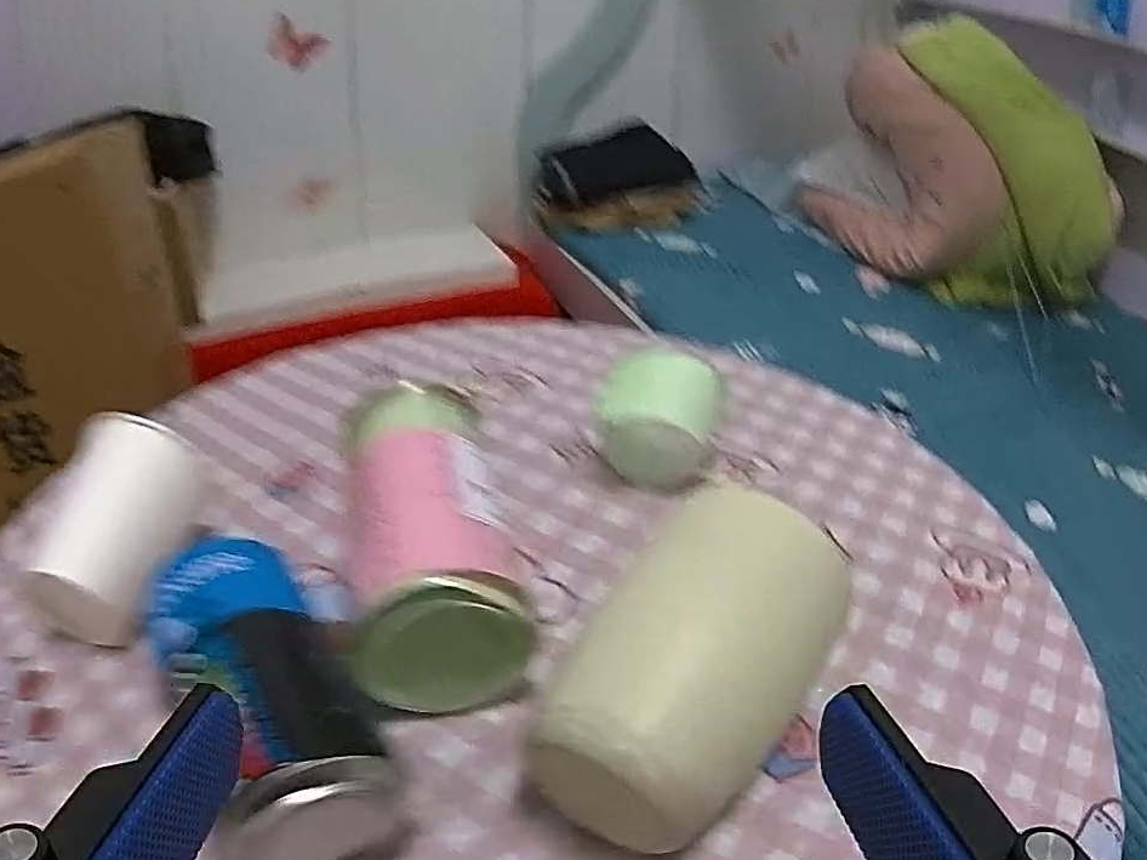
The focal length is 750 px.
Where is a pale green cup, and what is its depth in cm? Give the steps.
Position in the image: (661, 399)
Edge pixels: (639, 486), (673, 349)
Apparent size = √((673 − 639)² + (486 − 349)²) = 141 px
Actual size ≈ 6.9 cm
Depth = focal length × actual size ÷ apparent size = 750 × 6.9 ÷ 141 = 36.7 cm
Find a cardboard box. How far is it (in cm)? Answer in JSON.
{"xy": [15, 306], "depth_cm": 81.2}
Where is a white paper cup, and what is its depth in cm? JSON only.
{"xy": [129, 508], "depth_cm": 28.9}
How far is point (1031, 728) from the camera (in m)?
0.239
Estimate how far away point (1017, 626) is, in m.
0.282
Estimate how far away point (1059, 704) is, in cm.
24.5
